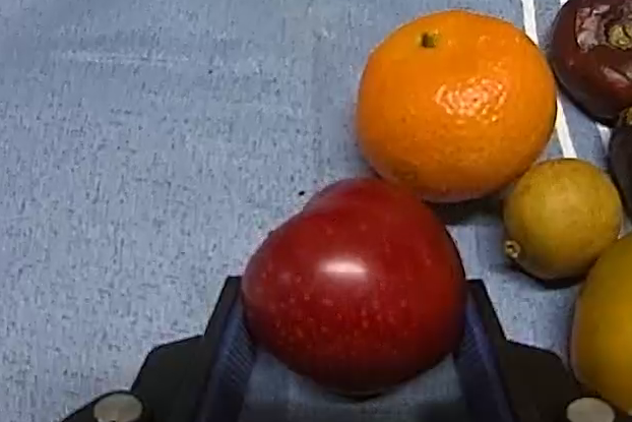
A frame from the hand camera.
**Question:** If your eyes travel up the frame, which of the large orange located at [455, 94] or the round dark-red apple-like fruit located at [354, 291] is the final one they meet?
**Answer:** The large orange

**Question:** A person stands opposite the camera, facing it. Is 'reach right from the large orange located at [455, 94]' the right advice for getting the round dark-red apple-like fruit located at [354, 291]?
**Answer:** Yes

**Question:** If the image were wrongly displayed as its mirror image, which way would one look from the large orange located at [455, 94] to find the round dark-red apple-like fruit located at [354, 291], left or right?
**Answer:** Right

